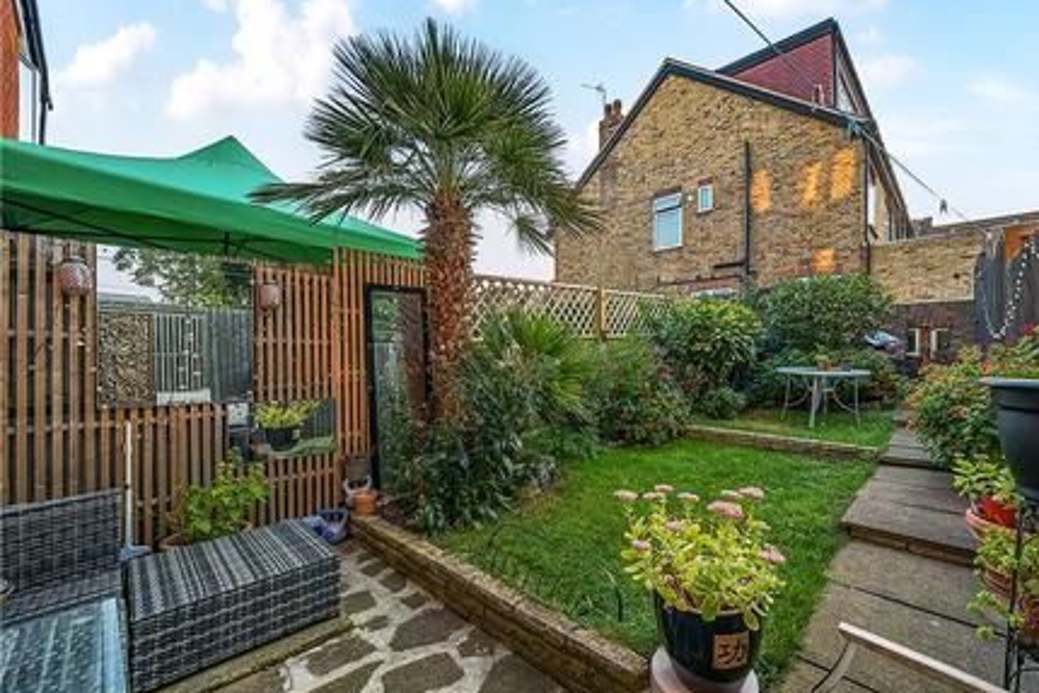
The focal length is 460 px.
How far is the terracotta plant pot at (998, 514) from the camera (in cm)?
235.8
